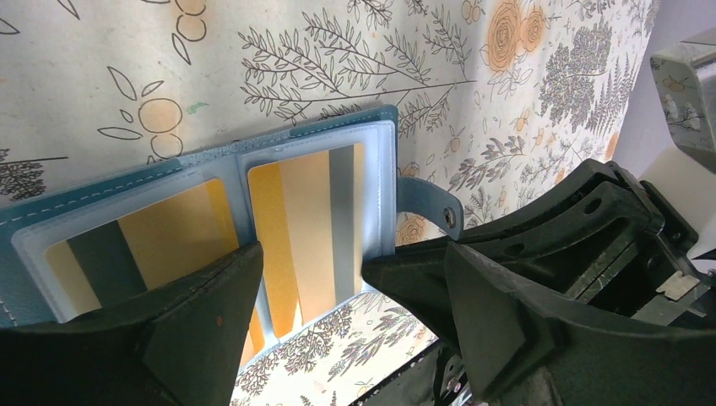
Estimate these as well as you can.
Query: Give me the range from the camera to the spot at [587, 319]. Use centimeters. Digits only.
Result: 7.1
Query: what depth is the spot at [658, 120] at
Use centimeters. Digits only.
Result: 48.9
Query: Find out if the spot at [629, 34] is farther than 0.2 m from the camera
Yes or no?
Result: yes
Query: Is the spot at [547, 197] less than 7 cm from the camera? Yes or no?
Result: no
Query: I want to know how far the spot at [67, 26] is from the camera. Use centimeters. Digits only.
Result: 9.4
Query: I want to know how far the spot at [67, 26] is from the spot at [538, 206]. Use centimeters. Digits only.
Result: 18.2
